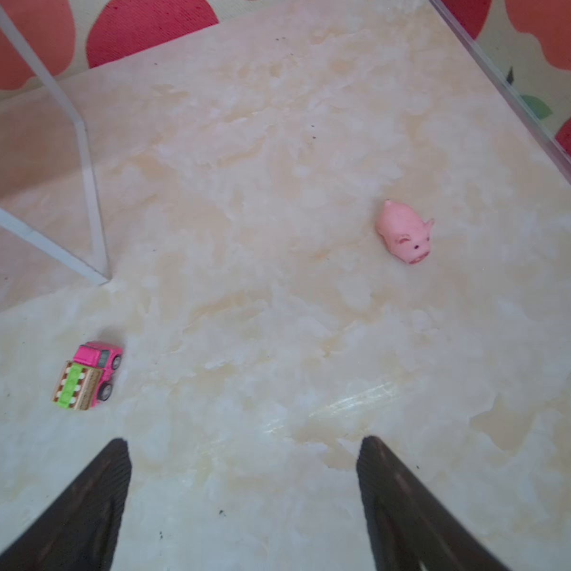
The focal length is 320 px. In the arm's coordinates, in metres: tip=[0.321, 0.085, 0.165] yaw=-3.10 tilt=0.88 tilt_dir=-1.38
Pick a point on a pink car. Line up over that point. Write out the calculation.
Pink car: pixel (84, 383)
Going straight down, the gripper lands at: (277, 431)
Gap right in the picture ≈ -0.138 m
Gap up in the picture ≈ 0.031 m
Picture right, in the arm's axes = (cos(yaw), sin(yaw)) = (cos(-3.10), sin(-3.10)) = (-0.999, -0.042)
Picture up, in the arm's axes = (-sin(yaw), cos(yaw)) = (0.042, -0.999)
Move = gap right · picture right + gap up · picture up = -0.138 · (-0.999, -0.042) + 0.031 · (0.042, -0.999) = (0.139, -0.025) m
Goal = tip + move = (0.321, 0.085) + (0.139, -0.025) = (0.460, 0.060) m
Length of the move = √(0.139² + (-0.025)²) = 0.141 m
Lined up before moving (within 0.02 m)? 0.141 ≥ 0.02, so no
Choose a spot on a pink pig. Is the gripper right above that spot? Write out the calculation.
Pink pig: pixel (402, 227)
Going straight down, the gripper lands at: (277, 431)
Gap right in the picture ≈ 0.107 m
Gap up in the picture ≈ 0.136 m
Picture right, in the arm's axes = (cos(yaw), sin(yaw)) = (cos(-3.10), sin(-3.10)) = (-0.999, -0.042)
Picture up, in the arm's axes = (-sin(yaw), cos(yaw)) = (0.042, -0.999)
Move = gap right · picture right + gap up · picture up = 0.107 · (-0.999, -0.042) + 0.136 · (0.042, -0.999) = (-0.101, -0.140) m
Goal = tip + move = (0.321, 0.085) + (-0.101, -0.140) = (0.220, -0.055) m
Length of the move = √((-0.101)² + (-0.140)²) = 0.173 m
Lined up (within 0.02 m)? 0.173 ≥ 0.02, so no
